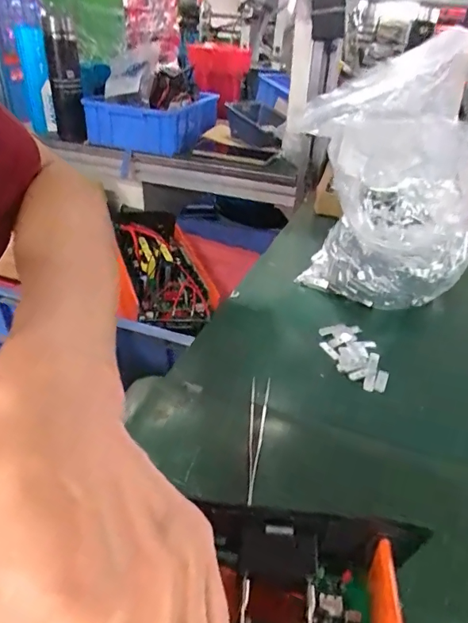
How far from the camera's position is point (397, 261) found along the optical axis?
0.394 meters

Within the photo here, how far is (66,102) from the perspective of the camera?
86.7 centimetres

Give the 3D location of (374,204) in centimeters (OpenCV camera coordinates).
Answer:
(14.7, -11.2, 46.6)

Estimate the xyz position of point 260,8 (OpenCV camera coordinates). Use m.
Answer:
(0.109, -1.247, 1.832)

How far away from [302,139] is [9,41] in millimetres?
581

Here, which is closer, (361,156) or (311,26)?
(361,156)

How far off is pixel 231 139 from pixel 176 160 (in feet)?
0.508

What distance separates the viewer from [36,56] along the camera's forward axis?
838mm

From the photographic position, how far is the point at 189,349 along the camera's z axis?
2.108 feet

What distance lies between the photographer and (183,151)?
87.7 centimetres

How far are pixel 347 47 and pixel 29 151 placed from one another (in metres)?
2.273

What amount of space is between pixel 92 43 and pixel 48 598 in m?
1.020

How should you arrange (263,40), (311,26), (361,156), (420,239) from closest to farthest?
(420,239) → (361,156) → (311,26) → (263,40)

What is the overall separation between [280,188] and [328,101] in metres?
0.332

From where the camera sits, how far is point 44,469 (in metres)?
0.151

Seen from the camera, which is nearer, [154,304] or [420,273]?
[420,273]

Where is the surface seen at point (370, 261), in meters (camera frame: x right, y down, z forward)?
(0.129, -0.048, 0.421)

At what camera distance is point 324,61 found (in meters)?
0.641

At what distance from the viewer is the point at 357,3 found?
2.155 metres

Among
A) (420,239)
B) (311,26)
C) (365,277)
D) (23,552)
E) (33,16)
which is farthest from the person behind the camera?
(33,16)

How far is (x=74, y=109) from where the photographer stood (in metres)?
0.860

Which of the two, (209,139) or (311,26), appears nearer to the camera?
(311,26)

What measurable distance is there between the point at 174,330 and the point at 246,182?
0.355m
